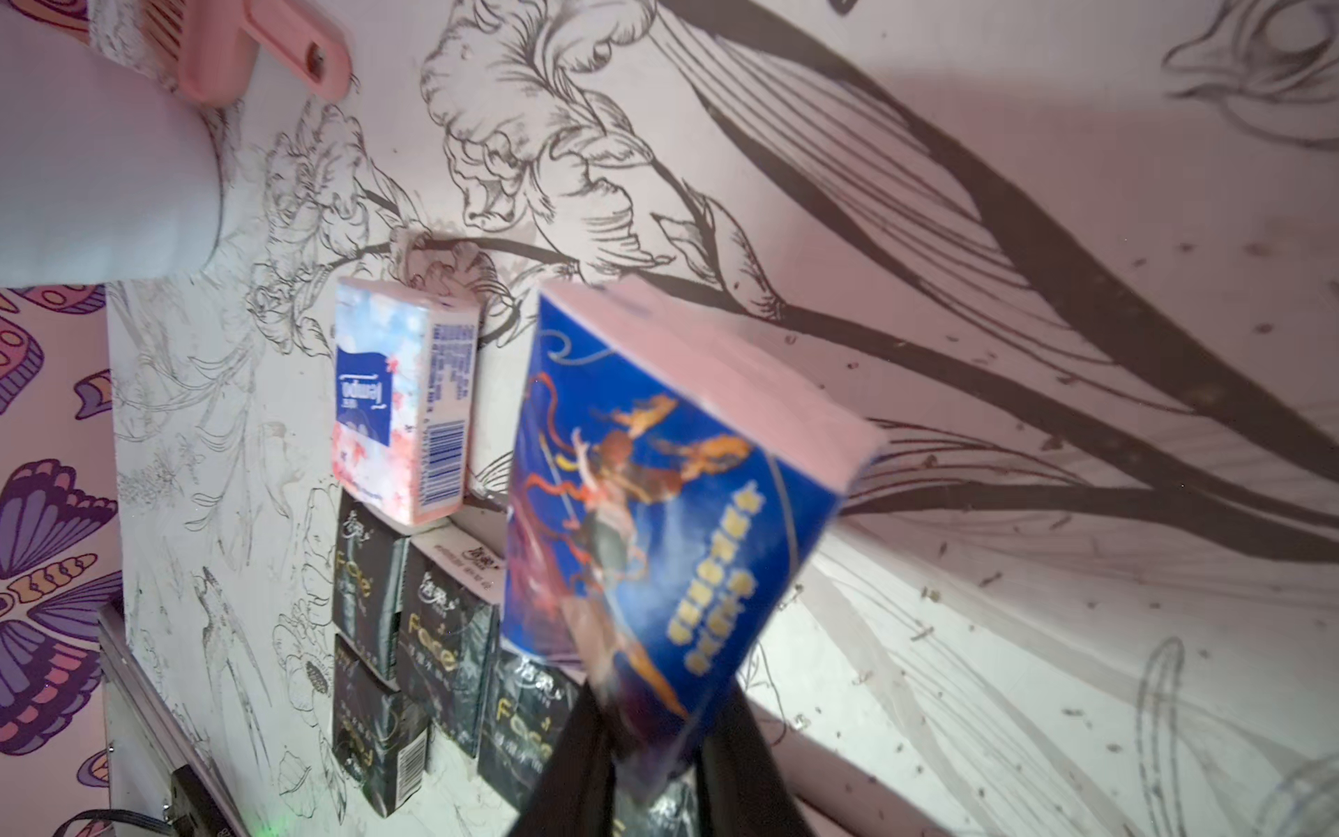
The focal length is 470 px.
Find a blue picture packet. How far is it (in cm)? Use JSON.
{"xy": [667, 492], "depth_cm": 6.4}
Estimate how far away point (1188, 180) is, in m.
0.084
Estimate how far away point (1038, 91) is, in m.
0.093
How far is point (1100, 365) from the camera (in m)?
0.093
